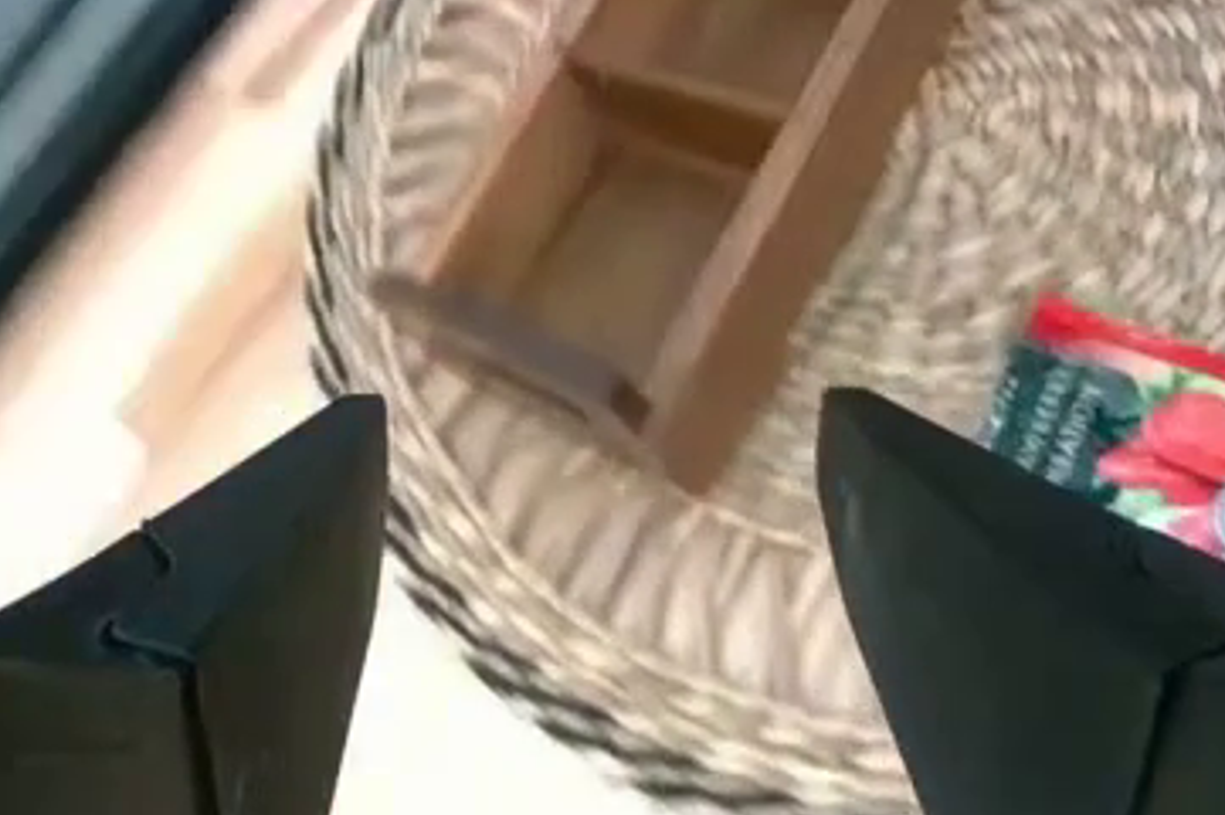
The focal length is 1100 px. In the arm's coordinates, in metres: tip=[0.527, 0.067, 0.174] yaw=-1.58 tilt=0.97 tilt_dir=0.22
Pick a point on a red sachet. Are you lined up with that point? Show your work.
Red sachet: at (1199, 449)
Spot straight below the gripper: (795, 738)
Offset right in the image ~ 0.093 m
Offset up in the image ~ 0.049 m
Image right, in the arm's axes = (cos(yaw), sin(yaw)) = (cos(-1.58), sin(-1.58)) = (-0.009, -1.000)
Image up, in the arm's axes = (-sin(yaw), cos(yaw)) = (1.000, -0.009)
Move = offset right * image right + offset up * image up = 0.093 * (-0.009, -1.000) + 0.049 * (1.000, -0.009) = (0.048, -0.093) m
Target = tip + move = (0.527, 0.067) + (0.048, -0.093) = (0.575, -0.026) m
Length of the move = sqrt(0.048**2 + (-0.093)**2) = 0.105 m
Lined up (within 0.02 m)? 0.105 >= 0.02, so no
